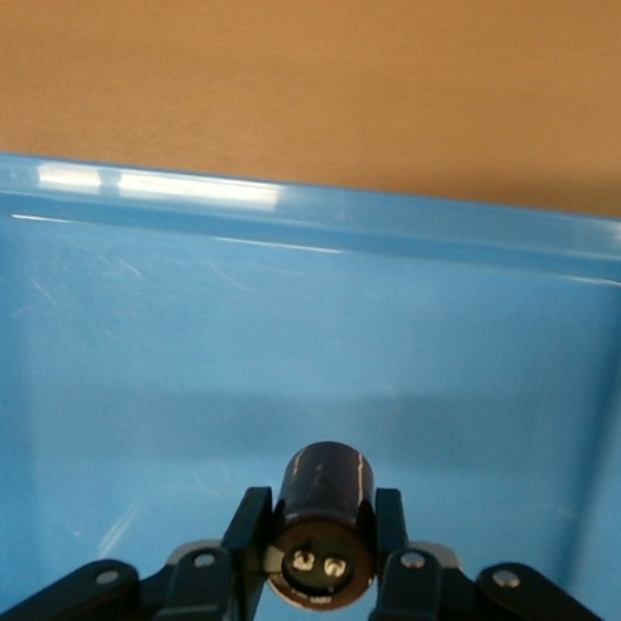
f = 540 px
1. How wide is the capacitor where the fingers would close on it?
roughly 2.6cm
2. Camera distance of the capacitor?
roughly 13.8cm
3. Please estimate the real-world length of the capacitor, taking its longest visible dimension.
roughly 4.9cm
